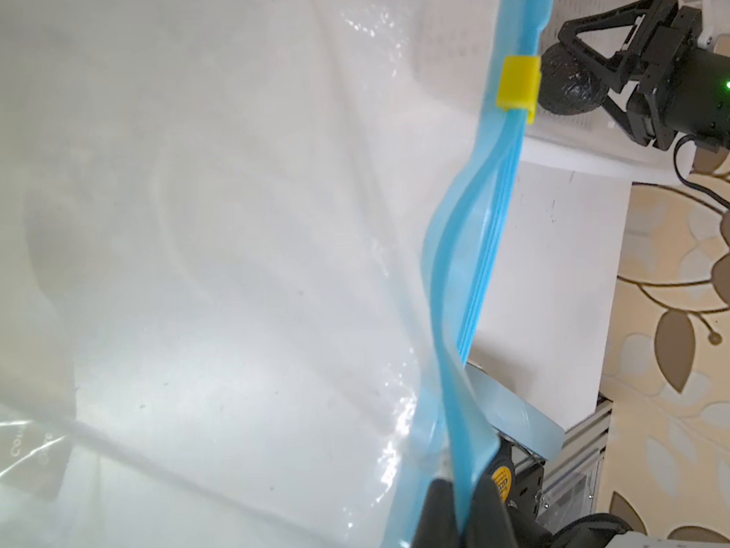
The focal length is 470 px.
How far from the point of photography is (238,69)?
0.840 feet

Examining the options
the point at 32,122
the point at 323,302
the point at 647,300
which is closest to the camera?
the point at 32,122

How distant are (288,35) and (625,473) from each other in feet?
2.432

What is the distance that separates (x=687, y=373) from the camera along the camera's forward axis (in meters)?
0.594

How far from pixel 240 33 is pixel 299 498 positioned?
0.277 m

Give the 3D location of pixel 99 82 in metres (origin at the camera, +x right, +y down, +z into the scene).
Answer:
(-0.112, -0.079, 0.226)

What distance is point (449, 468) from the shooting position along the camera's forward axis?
3.45 inches

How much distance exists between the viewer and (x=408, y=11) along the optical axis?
0.306 meters

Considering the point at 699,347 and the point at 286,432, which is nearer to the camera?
the point at 286,432

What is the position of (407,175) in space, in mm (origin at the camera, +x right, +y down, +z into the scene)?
(33, -68, 337)

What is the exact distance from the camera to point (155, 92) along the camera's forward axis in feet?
0.783

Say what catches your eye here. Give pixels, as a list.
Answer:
- zipper [472,258]

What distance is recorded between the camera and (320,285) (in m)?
0.316

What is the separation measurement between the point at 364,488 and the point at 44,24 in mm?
328

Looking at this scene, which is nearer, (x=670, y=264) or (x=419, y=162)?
(x=419, y=162)

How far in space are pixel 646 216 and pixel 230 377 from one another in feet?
1.997

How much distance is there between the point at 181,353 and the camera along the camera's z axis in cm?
27.6

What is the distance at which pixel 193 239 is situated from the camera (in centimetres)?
26.5
